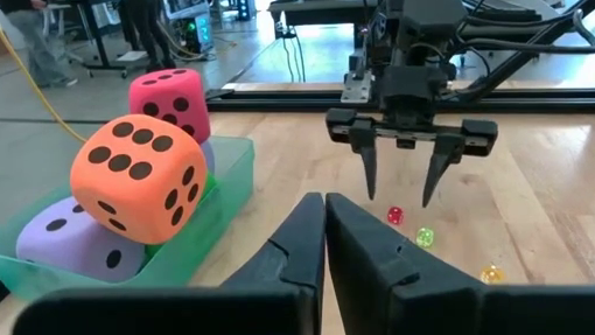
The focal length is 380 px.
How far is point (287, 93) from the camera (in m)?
0.802
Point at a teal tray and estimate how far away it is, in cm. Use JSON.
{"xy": [32, 280], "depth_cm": 33.3}
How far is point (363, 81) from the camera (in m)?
0.786
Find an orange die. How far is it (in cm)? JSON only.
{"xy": [138, 176], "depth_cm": 27.5}
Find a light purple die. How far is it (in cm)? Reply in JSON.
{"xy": [65, 241], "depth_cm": 32.1}
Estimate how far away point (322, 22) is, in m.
1.082
